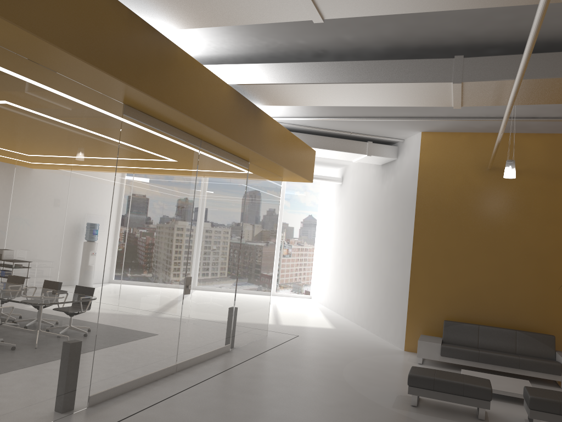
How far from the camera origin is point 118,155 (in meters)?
5.35

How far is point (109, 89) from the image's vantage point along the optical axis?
15.9 feet

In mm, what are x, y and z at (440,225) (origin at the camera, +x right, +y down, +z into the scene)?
(3229, 282, 9823)

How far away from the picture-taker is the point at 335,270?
15.1m

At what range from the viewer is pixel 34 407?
14.7ft

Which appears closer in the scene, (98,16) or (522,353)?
(98,16)

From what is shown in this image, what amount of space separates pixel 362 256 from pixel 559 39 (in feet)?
26.5

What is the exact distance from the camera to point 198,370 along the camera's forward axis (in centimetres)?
700

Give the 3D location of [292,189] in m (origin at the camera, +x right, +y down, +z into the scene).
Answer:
(0.43, -0.80, 17.85)

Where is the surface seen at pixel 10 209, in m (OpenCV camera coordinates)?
(-2.28, -0.01, 4.10)

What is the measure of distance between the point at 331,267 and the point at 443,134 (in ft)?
22.4

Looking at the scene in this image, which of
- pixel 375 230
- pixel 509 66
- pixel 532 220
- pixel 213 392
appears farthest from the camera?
pixel 375 230

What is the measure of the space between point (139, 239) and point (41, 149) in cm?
175

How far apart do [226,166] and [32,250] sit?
384 cm

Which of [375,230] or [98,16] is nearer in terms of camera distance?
[98,16]

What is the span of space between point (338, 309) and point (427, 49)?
31.8 feet

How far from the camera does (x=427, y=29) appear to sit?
18.2 ft

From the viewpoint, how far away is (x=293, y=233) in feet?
58.4

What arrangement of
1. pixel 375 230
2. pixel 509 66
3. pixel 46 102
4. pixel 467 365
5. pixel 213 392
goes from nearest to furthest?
1. pixel 46 102
2. pixel 509 66
3. pixel 213 392
4. pixel 467 365
5. pixel 375 230

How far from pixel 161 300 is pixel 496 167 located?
6.95 metres

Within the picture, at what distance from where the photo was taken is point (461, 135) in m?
9.85

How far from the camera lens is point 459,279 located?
9605 millimetres

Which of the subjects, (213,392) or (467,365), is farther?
(467,365)
